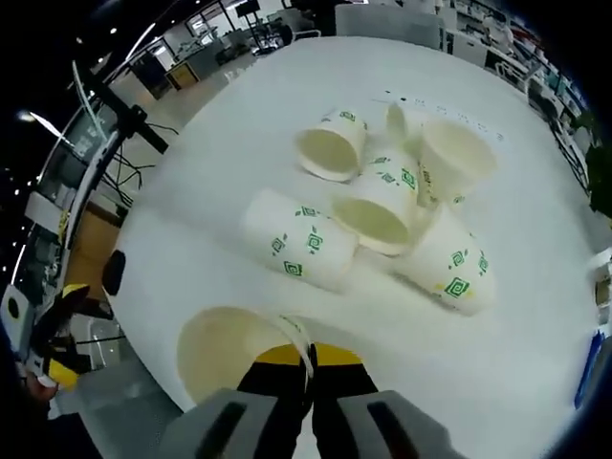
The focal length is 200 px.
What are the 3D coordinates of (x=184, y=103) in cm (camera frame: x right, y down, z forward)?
(-205.5, -235.3, 227.4)

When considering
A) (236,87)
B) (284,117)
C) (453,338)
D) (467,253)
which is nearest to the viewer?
(467,253)

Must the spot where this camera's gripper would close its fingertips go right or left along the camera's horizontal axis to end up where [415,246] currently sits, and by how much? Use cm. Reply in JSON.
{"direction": "right", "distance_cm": 6.0}

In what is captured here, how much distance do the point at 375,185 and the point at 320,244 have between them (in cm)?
5.9

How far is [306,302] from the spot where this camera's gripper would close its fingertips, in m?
0.057

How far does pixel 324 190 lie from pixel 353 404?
0.204 meters

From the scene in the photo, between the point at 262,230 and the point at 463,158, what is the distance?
173mm

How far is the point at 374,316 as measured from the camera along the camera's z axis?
164 millimetres

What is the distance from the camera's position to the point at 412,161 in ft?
0.509

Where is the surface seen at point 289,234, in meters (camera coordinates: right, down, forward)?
(-0.013, -0.007, 0.143)

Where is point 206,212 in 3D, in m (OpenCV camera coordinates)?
(-0.140, -0.044, 0.253)

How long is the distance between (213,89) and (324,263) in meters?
3.394

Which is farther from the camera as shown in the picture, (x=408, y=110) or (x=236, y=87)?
(x=236, y=87)

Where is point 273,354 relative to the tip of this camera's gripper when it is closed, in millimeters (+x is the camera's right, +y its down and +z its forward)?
(-28, 1, -37)

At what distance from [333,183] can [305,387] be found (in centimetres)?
20.2

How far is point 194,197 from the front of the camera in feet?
0.892

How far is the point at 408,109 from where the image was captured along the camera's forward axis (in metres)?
0.153

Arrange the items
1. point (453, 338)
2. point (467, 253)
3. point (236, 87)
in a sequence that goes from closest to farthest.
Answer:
point (467, 253) → point (453, 338) → point (236, 87)

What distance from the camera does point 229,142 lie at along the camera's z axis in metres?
0.301

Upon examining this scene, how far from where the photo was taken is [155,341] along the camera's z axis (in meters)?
0.206

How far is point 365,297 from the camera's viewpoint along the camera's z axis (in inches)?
6.78

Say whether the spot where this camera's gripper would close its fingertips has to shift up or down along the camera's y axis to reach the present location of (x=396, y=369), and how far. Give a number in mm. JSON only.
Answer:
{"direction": "down", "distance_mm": 58}

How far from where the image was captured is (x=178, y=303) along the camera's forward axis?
0.216 meters

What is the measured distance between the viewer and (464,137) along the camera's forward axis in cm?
11.6

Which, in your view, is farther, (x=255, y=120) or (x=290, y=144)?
(x=255, y=120)

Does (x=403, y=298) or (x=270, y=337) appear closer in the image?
(x=270, y=337)

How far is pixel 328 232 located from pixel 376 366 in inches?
4.98
